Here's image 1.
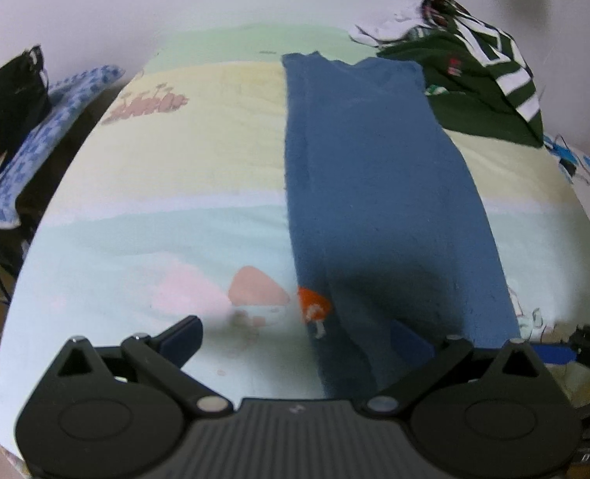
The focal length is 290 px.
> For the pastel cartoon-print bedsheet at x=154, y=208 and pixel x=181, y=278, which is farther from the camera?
the pastel cartoon-print bedsheet at x=154, y=208
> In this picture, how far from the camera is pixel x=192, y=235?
22.5 cm
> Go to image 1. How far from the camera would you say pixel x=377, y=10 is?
49.6 cm
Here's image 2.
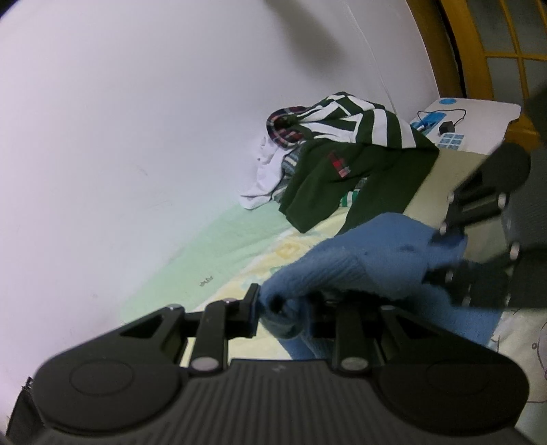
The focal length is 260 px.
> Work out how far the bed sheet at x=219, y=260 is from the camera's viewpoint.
50.4 cm
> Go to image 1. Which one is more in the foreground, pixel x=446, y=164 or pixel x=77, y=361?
pixel x=77, y=361
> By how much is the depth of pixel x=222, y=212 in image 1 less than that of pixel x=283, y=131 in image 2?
32.0 cm
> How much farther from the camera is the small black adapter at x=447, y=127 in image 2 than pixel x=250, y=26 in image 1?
18.0 cm
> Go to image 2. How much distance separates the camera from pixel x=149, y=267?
56.6 cm
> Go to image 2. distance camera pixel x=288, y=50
61.2 cm
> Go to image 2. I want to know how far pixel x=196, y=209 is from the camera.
60.1 cm
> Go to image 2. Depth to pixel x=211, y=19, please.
47.5 cm
